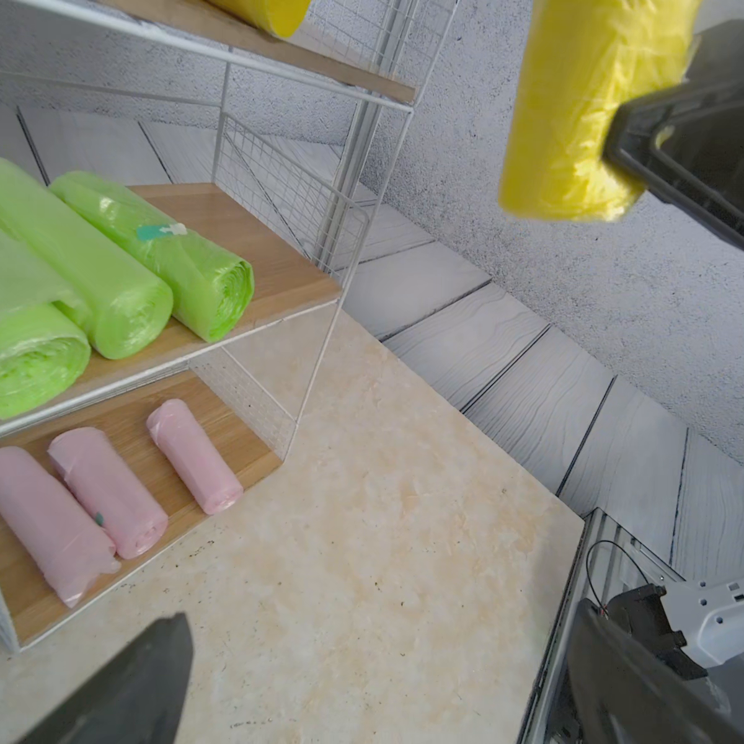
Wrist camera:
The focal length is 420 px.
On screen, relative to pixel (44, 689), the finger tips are higher.
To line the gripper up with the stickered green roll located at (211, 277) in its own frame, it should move 95 mm to the left and 33 mm up.
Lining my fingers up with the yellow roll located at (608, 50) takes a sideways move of 76 mm to the right.
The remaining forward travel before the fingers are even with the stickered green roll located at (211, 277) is 191 mm.
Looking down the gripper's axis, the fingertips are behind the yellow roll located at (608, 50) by 102 mm.
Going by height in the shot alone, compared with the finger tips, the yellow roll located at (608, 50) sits higher.
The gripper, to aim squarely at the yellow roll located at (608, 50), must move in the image up.
